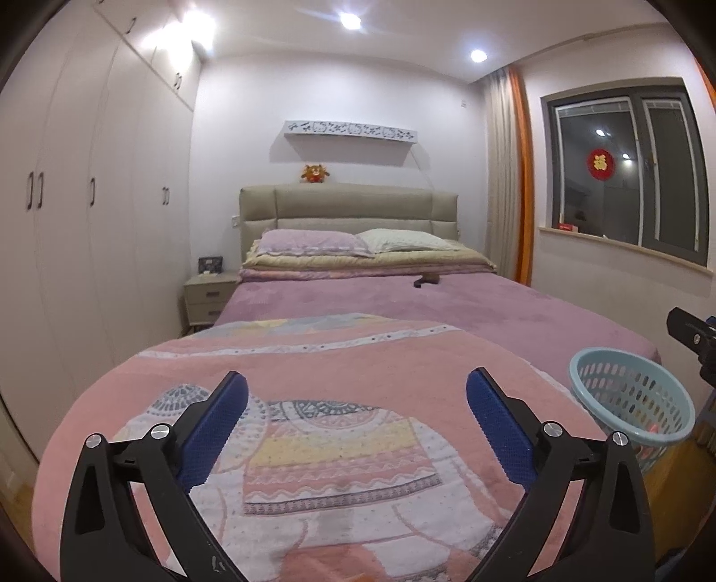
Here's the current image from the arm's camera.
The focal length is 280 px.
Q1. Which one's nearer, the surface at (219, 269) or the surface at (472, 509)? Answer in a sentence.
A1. From the camera's viewpoint, the closer of the surface at (219, 269) and the surface at (472, 509) is the surface at (472, 509).

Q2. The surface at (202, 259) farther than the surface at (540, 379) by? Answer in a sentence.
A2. The additional distance from the camera to the surface at (202, 259), beyond the surface at (540, 379), is 6.0 feet.

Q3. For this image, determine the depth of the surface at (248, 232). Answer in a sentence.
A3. Along the camera's viewing axis, the surface at (248, 232) is 6.5 feet out.

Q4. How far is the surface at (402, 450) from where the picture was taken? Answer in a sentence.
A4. The distance between the lens and the surface at (402, 450) is 0.6 feet.

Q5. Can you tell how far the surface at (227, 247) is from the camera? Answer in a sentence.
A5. The surface at (227, 247) lies at roughly 7.1 feet from the camera.

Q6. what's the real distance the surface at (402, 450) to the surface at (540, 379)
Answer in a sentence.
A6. The Euclidean distance from the surface at (402, 450) to the surface at (540, 379) measures 0.6 feet.

